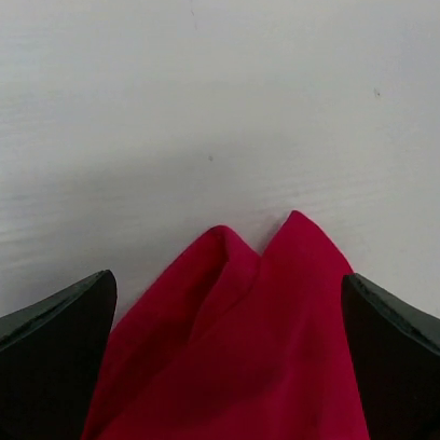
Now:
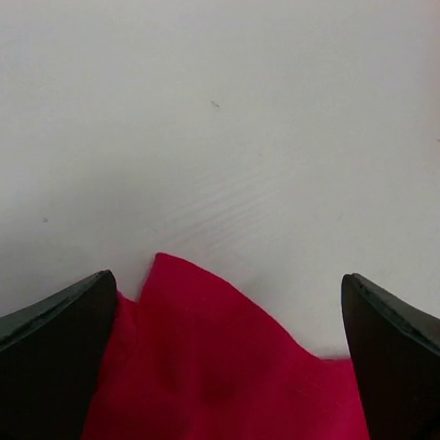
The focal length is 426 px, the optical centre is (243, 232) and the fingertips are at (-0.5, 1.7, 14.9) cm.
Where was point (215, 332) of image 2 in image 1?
[324, 300]
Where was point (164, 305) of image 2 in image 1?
[285, 262]
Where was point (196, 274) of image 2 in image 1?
[320, 242]
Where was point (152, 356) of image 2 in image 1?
[265, 305]
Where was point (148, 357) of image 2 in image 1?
[261, 305]
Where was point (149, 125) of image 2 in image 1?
[310, 99]
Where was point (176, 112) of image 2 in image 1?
[338, 92]
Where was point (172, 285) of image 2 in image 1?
[295, 245]
